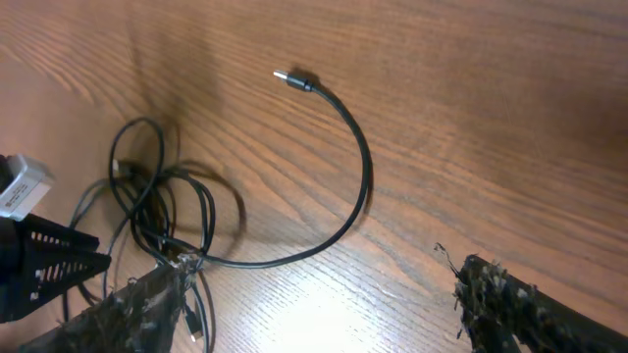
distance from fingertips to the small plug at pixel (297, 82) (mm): 213
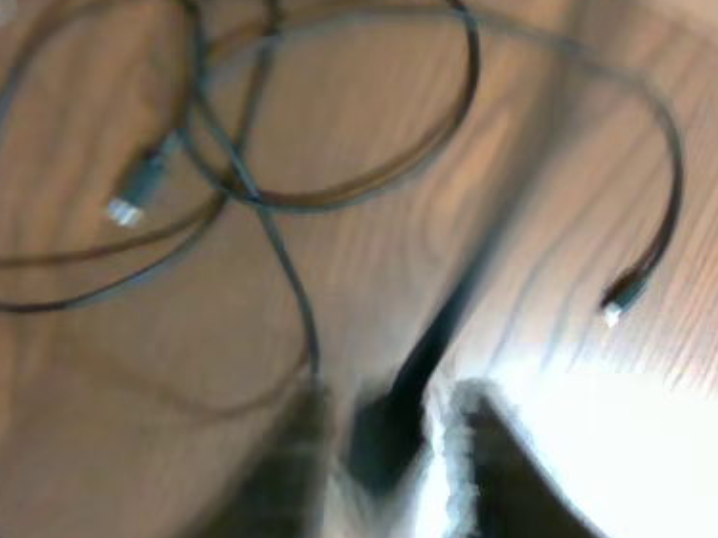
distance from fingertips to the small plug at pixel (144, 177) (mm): 283
